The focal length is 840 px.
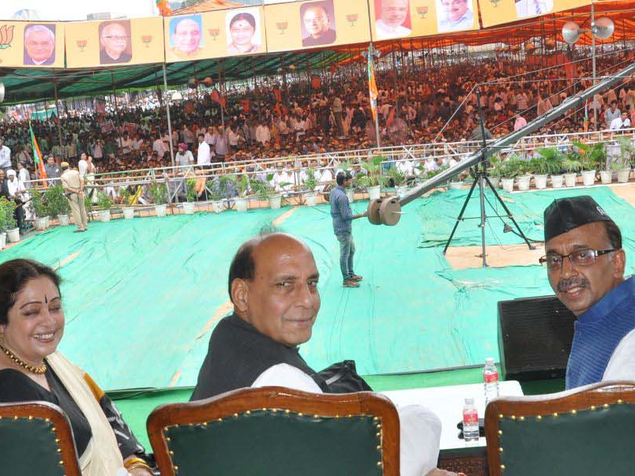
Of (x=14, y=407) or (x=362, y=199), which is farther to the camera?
(x=362, y=199)

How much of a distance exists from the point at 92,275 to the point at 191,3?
12.9 m

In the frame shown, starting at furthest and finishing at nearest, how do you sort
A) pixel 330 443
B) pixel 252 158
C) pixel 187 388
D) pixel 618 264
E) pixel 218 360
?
pixel 252 158 → pixel 187 388 → pixel 618 264 → pixel 218 360 → pixel 330 443

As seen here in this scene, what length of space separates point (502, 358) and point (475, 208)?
6577mm

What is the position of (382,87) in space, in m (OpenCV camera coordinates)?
(1.60, -3.75, 21.10)

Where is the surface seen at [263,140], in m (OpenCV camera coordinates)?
(-1.17, -2.10, 18.08)

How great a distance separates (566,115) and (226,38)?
7.55 meters

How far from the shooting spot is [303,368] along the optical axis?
160 cm

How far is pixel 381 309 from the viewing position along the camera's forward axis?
667 centimetres

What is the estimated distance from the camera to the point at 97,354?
19.7 ft

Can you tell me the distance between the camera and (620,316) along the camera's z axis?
6.22ft

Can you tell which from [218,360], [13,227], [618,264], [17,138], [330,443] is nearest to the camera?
[330,443]

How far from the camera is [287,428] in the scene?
4.41 feet

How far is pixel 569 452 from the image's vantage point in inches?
53.9

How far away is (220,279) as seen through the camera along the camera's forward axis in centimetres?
806

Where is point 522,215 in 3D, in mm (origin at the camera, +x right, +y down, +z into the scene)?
(2453, -267, 10383)

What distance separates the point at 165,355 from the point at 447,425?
3428 mm

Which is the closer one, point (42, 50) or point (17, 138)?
point (42, 50)

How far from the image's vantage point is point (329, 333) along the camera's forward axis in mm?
6147

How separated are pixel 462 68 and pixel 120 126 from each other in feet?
31.1

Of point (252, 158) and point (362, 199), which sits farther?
point (252, 158)

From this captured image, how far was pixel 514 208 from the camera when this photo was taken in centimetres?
1100

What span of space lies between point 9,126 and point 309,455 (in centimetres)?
2643
